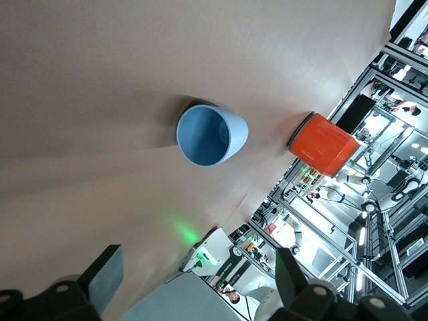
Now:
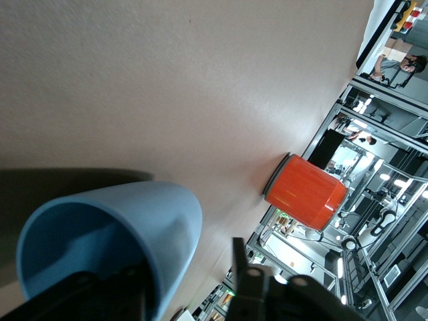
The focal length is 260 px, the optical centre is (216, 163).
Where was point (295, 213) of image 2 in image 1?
[312, 162]
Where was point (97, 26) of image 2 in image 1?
[219, 43]
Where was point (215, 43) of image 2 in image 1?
[261, 40]
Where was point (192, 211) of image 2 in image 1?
[243, 125]
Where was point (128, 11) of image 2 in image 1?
[229, 36]
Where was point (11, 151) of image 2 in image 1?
[187, 89]
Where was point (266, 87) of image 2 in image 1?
[291, 60]
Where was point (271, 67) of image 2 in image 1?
[295, 47]
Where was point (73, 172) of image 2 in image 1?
[198, 101]
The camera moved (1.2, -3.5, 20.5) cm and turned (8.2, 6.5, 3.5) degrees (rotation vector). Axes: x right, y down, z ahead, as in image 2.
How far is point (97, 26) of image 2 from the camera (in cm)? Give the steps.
Match in image 1: (219, 43)
Lens distortion: small
With the camera's turn undone = (219, 43) rotated by (-8.2, -6.5, -3.5) degrees = (184, 86)
Parallax in x = 184 - 97 = 87 px
Pixels from centre = 184 - 216 = -32 px
Depth = (focal length × move right - pixels from centre × move ahead) / parallax = (260 × 1.2 - (-32) × 20.5) / 87 = (312 - (-656)) / 87 = 968 / 87 = 11.1 cm
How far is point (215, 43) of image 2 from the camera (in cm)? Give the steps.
Match in image 1: (261, 40)
Lens distortion: small
With the camera's turn undone = (261, 40) rotated by (-8.2, -6.5, -3.5) degrees = (223, 83)
Parallax in y = 83 - 43 = 40 px
Pixels from centre = 83 - 163 = -80 px
Depth = (focal length × move down - pixels from centre × move ahead) / parallax = (260 × (-3.5) - (-80) × 20.5) / 40 = (-910 - (-1640)) / 40 = 730 / 40 = 18.2 cm
